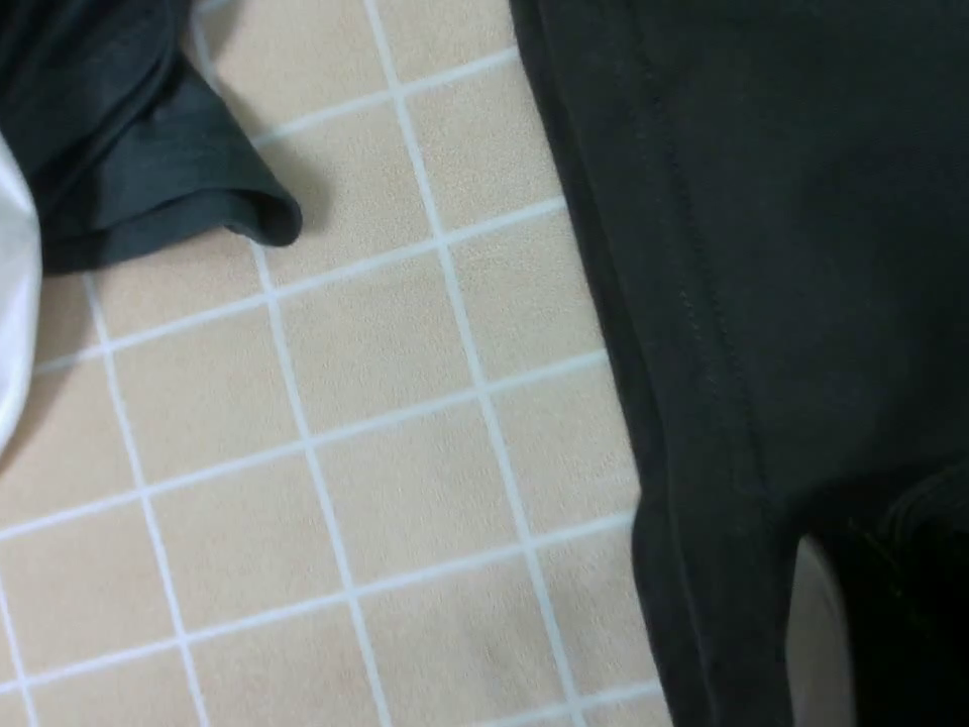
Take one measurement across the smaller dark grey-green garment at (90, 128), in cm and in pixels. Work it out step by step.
Actual span: about 5.0 cm
Opposite edges: (18, 163), (201, 76)
Apparent span = sqrt((201 - 18)^2 + (163 - 76)^2) = 203 px
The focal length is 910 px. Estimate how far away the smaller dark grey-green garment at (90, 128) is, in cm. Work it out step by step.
Distance = focal length * actual span / apparent span = 910 * 5.0 / 203 = 22.4 cm
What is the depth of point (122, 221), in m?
0.230
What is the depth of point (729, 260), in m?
0.204
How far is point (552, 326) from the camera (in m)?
0.222
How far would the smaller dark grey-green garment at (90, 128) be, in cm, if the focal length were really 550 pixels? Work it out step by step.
Distance = focal length * actual span / apparent span = 550 * 5.0 / 203 = 13.5 cm
